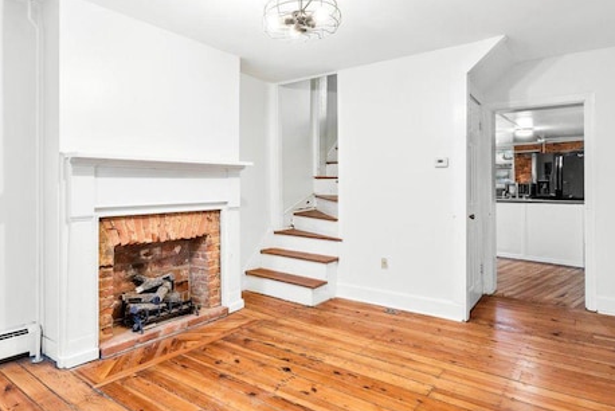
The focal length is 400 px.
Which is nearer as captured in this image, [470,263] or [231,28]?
[231,28]

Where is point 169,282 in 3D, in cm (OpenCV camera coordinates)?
(-119, 66, 350)

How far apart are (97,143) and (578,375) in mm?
3498

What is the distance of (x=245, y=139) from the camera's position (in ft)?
14.7

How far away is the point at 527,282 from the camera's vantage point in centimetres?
501

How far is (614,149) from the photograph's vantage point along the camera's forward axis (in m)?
3.64

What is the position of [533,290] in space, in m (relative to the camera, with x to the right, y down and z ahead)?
(2.56, 0.95, 4.63)

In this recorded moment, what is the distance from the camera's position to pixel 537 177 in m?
8.45

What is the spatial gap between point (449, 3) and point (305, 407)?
268cm

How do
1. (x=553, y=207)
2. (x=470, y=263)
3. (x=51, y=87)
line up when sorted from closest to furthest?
(x=51, y=87), (x=470, y=263), (x=553, y=207)

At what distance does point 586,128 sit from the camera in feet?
12.3

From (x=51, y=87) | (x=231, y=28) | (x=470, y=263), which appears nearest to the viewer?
(x=51, y=87)

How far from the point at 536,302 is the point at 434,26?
296cm

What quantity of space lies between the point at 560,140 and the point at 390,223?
7.43m

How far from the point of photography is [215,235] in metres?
3.64

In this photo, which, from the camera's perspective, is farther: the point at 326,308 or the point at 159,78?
the point at 326,308

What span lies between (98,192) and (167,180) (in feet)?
1.81

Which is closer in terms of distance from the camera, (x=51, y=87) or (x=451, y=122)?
(x=51, y=87)

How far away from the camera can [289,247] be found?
15.7 feet

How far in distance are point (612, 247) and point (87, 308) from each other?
437 cm

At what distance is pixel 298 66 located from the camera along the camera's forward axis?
4.09 meters

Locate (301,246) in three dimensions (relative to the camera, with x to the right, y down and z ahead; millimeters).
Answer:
(-70, 461, 4671)

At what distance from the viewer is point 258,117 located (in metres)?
4.68
